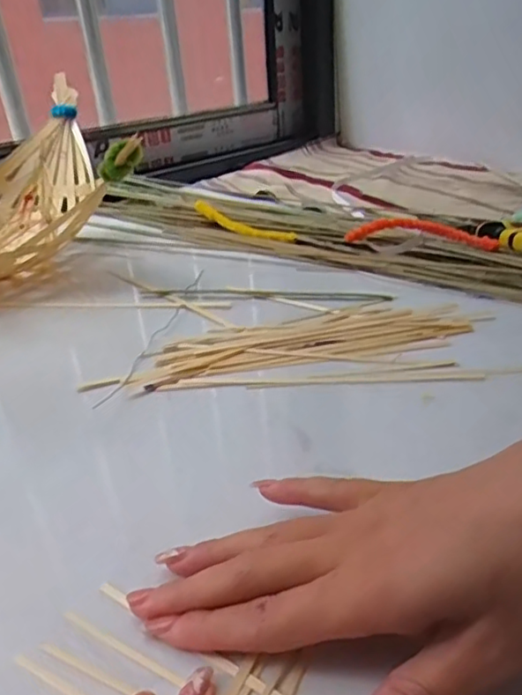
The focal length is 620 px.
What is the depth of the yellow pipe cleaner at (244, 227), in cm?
55.7
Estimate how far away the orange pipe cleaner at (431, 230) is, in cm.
50.1
